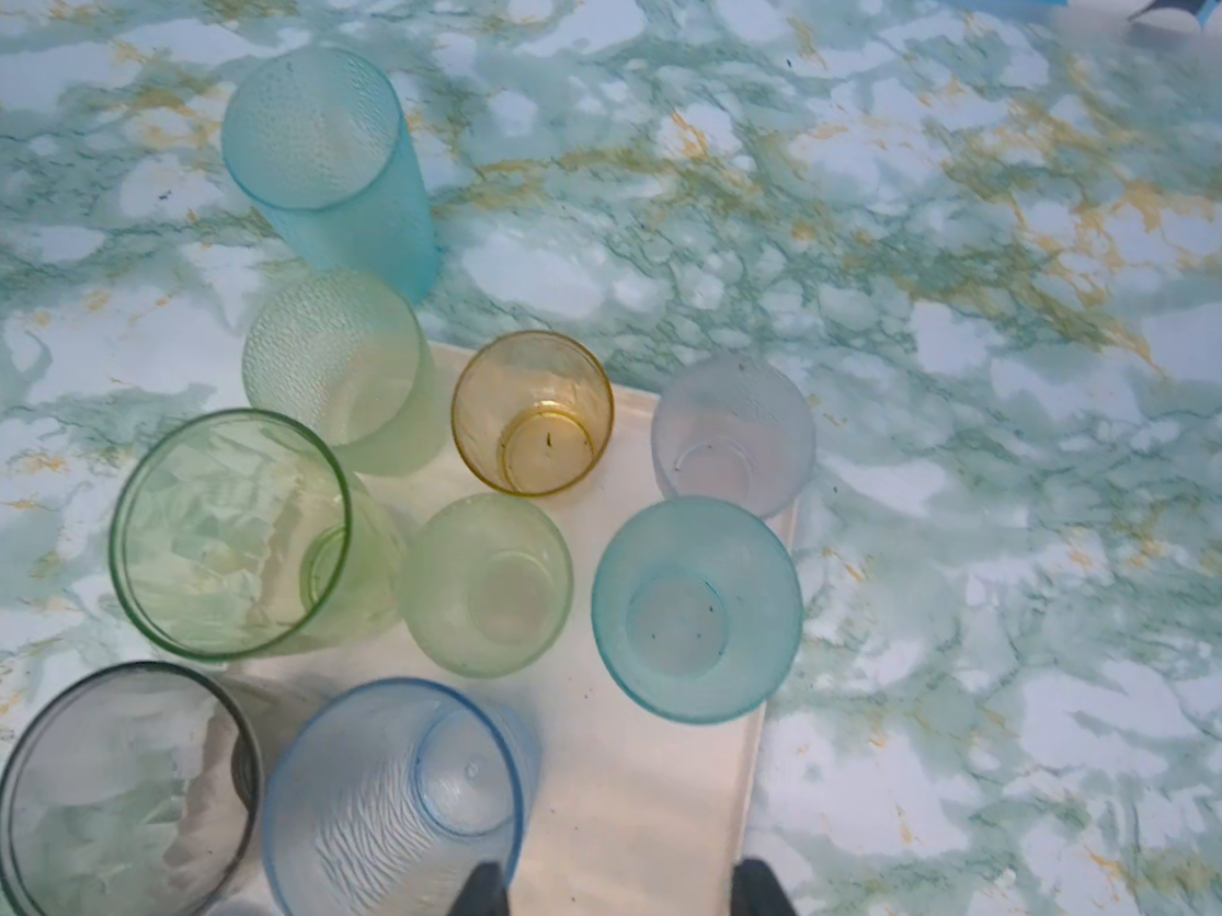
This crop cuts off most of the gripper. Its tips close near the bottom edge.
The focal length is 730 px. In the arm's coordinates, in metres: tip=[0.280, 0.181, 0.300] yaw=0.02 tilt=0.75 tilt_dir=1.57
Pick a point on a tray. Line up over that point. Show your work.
Tray: pixel (618, 890)
Spot straight below the gripper: (598, 753)
Offset right in the picture ≈ 0.009 m
Offset up in the picture ≈ -0.058 m
Picture right, in the arm's axes = (cos(yaw), sin(yaw)) = (cos(0.02), sin(0.02)) = (1.000, 0.020)
Picture up, in the arm's axes = (-sin(yaw), cos(yaw)) = (-0.020, 1.000)
Move = offset right × picture right + offset up × picture up = 0.009 × (1.000, 0.020) + (-0.058) × (-0.020, 1.000) = (0.010, -0.058) m
New position = tip + move = (0.280, 0.181) + (0.010, -0.058) = (0.290, 0.123) m
Length of the move = √(0.010² + (-0.058)²) = 0.059 m
Lined up before moving (within 0.02 m)? 0.059 ≥ 0.02, so no
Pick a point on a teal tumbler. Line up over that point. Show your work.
Teal tumbler: pixel (319, 155)
Spot straight below the gripper: (598, 753)
Offset right in the picture ≈ -0.125 m
Offset up in the picture ≈ 0.246 m
Picture right, in the arm's axes = (cos(yaw), sin(yaw)) = (cos(0.02), sin(0.02)) = (1.000, 0.020)
Picture up, in the arm's axes = (-sin(yaw), cos(yaw)) = (-0.020, 1.000)
Move = offset right × picture right + offset up × picture up = -0.125 × (1.000, 0.020) + 0.246 × (-0.020, 1.000) = (-0.130, 0.243) m
New position = tip + move = (0.280, 0.181) + (-0.130, 0.243) = (0.150, 0.424) m
Length of the move = √((-0.130)² + 0.243²) = 0.276 m
Lined up before moving (within 0.02 m)? 0.276 ≥ 0.02, so no
